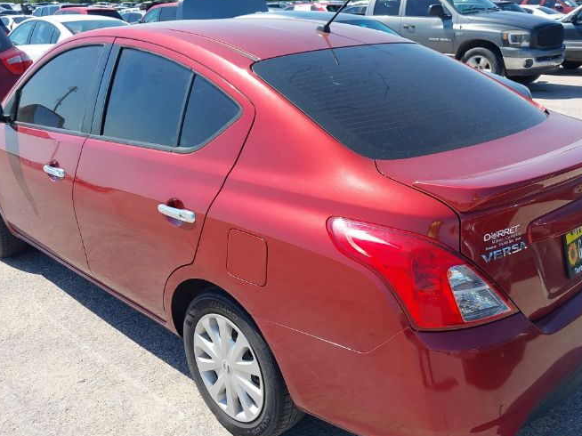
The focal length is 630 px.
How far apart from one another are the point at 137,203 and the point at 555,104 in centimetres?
912

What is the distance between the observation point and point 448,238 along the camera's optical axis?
75.9 inches

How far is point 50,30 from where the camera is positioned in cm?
1054

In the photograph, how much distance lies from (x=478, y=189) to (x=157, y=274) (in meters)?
1.59

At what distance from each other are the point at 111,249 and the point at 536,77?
10.6 m

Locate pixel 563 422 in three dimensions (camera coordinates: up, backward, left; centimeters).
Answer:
(-92, -278, -123)

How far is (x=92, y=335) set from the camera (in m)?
3.75

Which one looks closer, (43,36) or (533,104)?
(533,104)

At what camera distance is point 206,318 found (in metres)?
2.74

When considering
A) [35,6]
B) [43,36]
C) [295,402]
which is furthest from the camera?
[35,6]

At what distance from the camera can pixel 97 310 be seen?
4.06 metres

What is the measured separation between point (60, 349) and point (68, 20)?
27.7 feet

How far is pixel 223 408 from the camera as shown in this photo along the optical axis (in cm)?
281

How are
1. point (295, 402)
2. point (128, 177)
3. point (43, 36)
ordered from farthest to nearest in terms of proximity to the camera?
point (43, 36) > point (128, 177) > point (295, 402)

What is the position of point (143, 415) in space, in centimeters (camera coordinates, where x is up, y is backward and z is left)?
(-93, -302, 69)

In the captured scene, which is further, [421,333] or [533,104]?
[533,104]

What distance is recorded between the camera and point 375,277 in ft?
6.50

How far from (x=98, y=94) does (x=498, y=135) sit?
2.03 m

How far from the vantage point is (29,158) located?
378cm

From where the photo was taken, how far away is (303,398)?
2.35 meters

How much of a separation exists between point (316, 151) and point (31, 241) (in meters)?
2.63

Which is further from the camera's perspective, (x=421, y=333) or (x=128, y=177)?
(x=128, y=177)

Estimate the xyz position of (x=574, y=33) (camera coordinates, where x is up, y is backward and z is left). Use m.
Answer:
(3.95, -13.13, -6.06)
